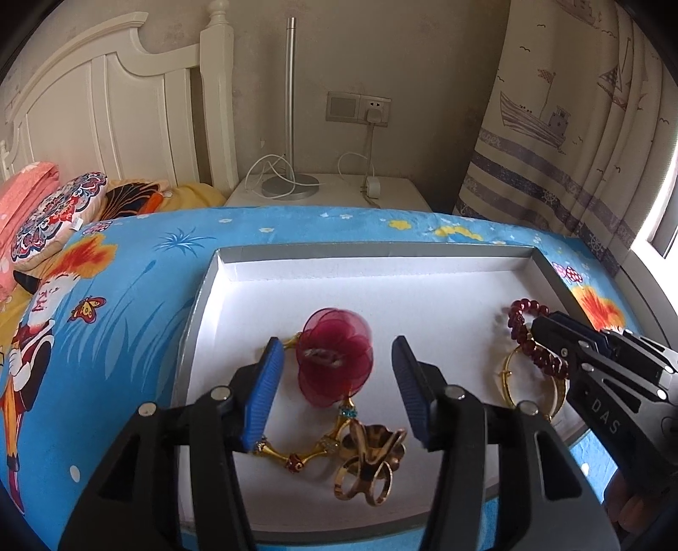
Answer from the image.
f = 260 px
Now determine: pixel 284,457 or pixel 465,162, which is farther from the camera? Pixel 465,162
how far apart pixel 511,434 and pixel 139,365 0.197 metres
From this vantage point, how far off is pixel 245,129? 0.620 metres
